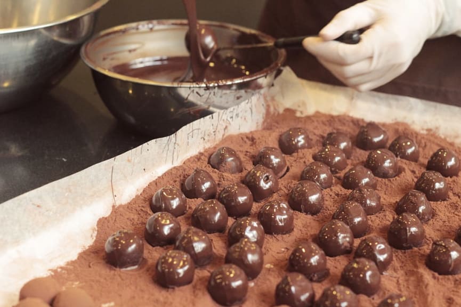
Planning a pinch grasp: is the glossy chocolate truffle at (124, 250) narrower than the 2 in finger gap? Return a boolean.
True
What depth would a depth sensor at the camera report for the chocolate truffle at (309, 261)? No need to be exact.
About 26 in
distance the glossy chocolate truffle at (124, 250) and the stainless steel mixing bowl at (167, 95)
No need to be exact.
About 7 in
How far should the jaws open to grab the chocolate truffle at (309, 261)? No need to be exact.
About 1 in
